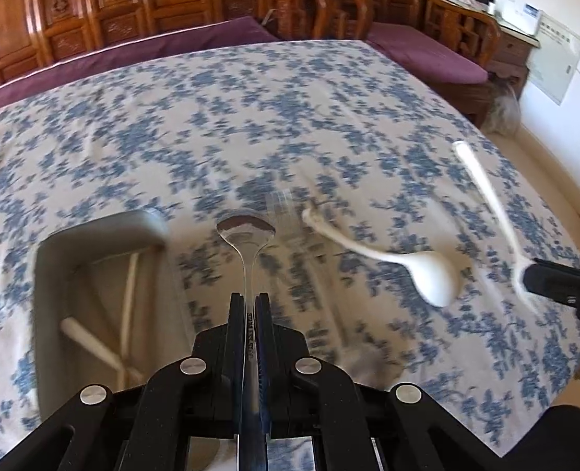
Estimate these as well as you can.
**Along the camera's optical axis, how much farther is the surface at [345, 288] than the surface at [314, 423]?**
214 millimeters

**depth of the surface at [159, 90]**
475 millimeters

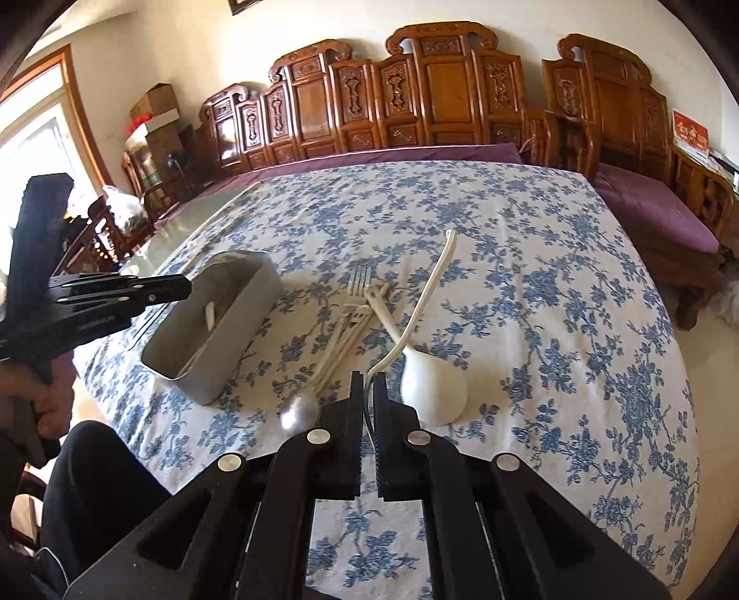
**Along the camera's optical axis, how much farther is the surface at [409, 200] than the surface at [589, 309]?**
245 millimeters

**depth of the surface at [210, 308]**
368 millimeters

